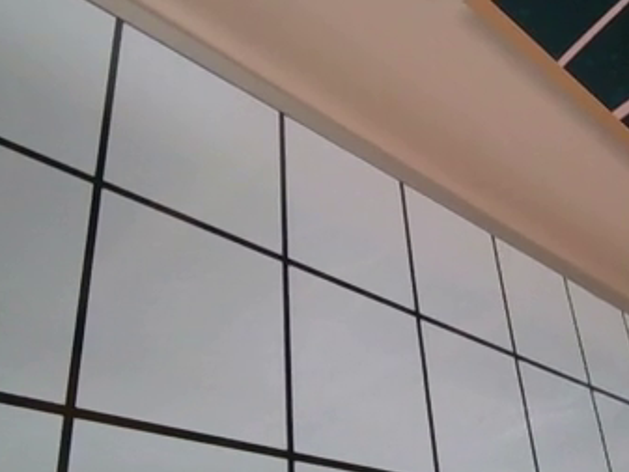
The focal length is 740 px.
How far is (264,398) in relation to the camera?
322mm

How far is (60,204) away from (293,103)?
18.1 cm

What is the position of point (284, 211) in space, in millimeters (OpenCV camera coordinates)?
(-15, -12, 390)

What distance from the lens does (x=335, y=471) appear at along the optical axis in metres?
0.331

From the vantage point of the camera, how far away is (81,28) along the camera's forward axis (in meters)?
0.352

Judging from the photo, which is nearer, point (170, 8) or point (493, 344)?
point (170, 8)

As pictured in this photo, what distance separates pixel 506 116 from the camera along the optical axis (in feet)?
1.621

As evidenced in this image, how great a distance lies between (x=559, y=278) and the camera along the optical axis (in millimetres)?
589

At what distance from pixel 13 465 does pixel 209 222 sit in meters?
0.143

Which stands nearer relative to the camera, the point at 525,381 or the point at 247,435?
the point at 247,435

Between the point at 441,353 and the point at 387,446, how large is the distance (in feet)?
0.281

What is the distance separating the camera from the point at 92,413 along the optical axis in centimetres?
26.7

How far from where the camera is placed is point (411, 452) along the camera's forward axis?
37.2 centimetres

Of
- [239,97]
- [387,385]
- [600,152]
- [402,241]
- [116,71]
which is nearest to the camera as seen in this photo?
[116,71]

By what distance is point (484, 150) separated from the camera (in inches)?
20.44

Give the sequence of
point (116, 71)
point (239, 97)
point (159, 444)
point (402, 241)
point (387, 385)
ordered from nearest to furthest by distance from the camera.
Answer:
point (159, 444), point (116, 71), point (387, 385), point (239, 97), point (402, 241)

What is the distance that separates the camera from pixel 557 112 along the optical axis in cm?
49.3

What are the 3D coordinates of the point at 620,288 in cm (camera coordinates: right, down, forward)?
(28.8, 4.9, 67.1)

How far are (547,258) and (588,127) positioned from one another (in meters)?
0.126

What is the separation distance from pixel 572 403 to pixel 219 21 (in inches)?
13.72

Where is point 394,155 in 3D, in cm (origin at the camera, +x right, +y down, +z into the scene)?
(5.4, -5.3, 49.4)

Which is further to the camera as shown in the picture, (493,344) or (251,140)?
(493,344)

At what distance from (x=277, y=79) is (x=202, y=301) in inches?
6.76
